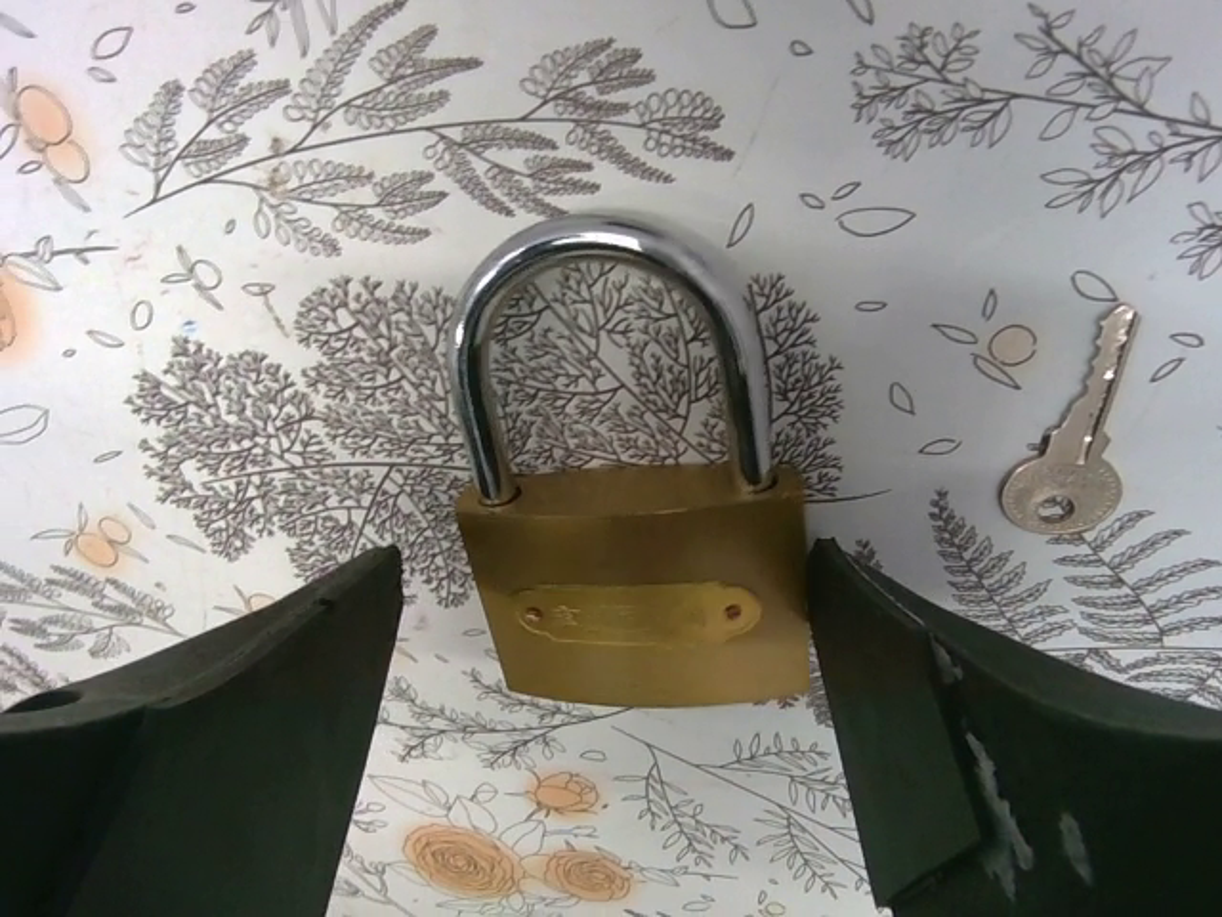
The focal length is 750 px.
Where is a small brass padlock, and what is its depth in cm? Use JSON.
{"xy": [638, 587], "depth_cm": 14.4}
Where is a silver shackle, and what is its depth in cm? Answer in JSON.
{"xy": [575, 237], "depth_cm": 12.5}
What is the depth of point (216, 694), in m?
0.080
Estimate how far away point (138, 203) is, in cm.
13.9
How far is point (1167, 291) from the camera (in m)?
0.116
